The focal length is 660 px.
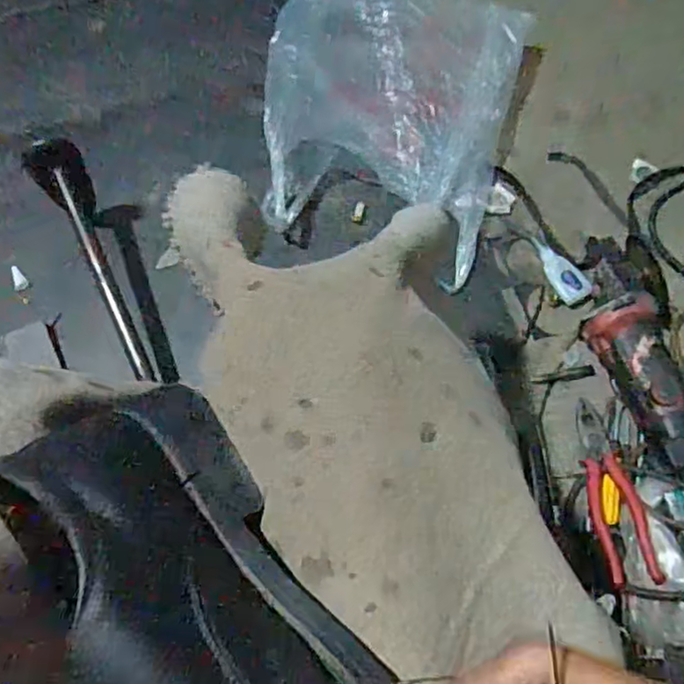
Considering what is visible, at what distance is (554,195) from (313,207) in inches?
11.28

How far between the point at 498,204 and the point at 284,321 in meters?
0.558

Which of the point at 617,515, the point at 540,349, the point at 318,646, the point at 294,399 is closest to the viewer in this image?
the point at 318,646

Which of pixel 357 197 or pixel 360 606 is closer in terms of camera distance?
pixel 360 606

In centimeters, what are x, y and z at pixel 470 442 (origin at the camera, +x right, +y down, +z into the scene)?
(5.5, 4.3, 28.0)

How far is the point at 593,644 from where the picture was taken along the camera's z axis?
0.933 ft

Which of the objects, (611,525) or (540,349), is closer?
(611,525)

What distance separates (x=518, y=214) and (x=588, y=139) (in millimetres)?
135

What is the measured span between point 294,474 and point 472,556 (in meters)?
0.079

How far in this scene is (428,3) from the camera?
2.398 ft

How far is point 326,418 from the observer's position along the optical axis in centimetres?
26.0

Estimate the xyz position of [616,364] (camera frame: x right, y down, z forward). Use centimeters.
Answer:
(28.2, 2.3, 68.1)

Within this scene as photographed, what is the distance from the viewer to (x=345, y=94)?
0.755 m

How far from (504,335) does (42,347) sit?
19.60 inches

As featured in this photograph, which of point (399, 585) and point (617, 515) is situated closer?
point (399, 585)

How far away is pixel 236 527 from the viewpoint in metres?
0.269

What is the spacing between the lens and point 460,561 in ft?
0.861

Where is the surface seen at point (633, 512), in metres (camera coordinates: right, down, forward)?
(0.282, 0.165, 0.641)

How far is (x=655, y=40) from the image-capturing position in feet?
2.489

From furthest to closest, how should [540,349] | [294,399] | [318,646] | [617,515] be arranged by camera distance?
[540,349] > [617,515] > [294,399] > [318,646]

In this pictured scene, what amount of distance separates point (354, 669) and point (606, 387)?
0.539 m

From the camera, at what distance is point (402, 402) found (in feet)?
0.870

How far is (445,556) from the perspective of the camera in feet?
0.852
